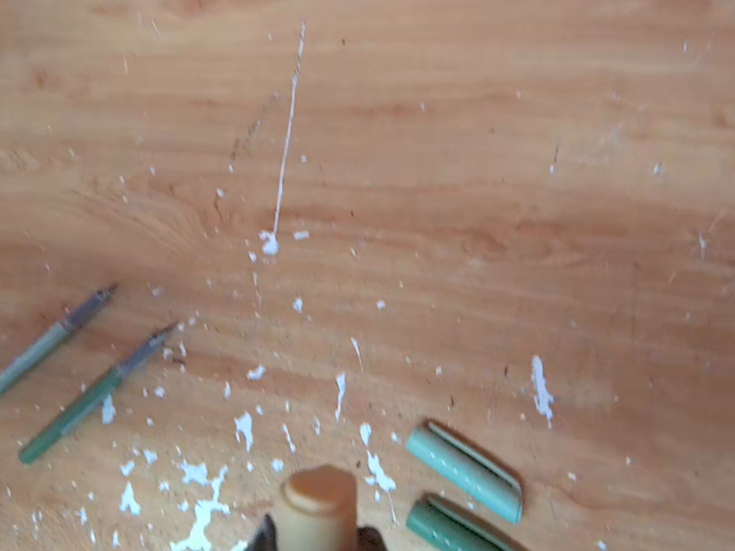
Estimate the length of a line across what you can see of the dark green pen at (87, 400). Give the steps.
True size: about 12.1 cm
Endpoints: (21, 461), (171, 324)
Apparent size = sqrt((171 - 21)^2 + (461 - 324)^2) = 203 px
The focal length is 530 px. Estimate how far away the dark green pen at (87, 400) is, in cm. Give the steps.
Depth = focal length * true size / apparent size = 530 * 12.1 / 203 = 31.6 cm
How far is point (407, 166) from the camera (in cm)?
32.8
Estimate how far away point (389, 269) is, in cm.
30.8
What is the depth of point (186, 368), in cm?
32.5
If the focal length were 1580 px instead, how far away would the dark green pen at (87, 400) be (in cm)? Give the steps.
Depth = focal length * true size / apparent size = 1580 * 12.1 / 203 = 94.2 cm
